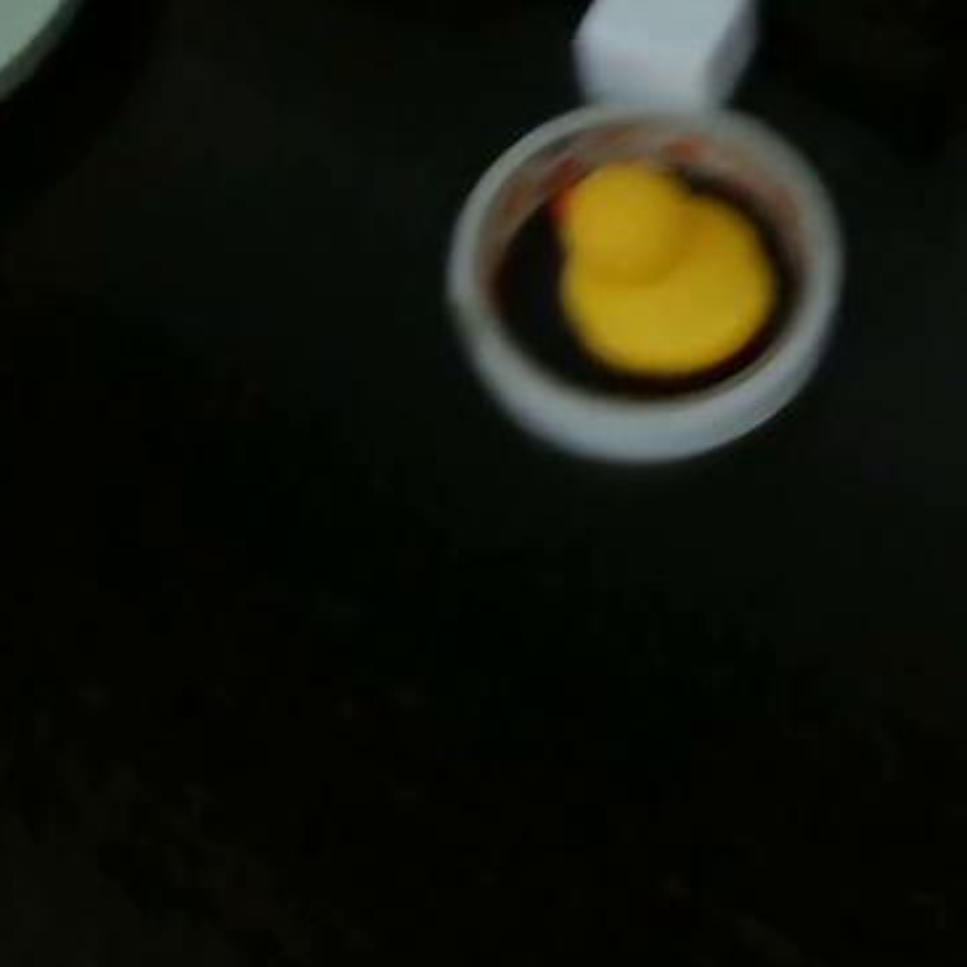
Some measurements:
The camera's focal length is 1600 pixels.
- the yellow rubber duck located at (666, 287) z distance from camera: 15.0 inches.
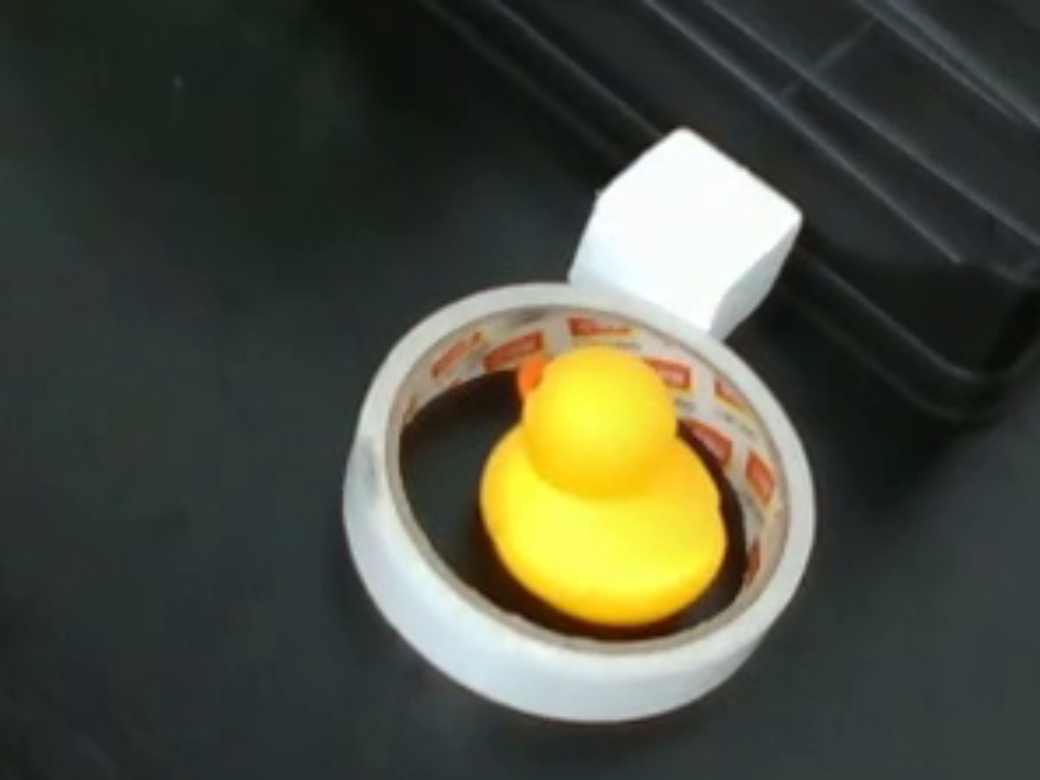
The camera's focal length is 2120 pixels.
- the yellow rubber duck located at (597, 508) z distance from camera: 16.1 inches.
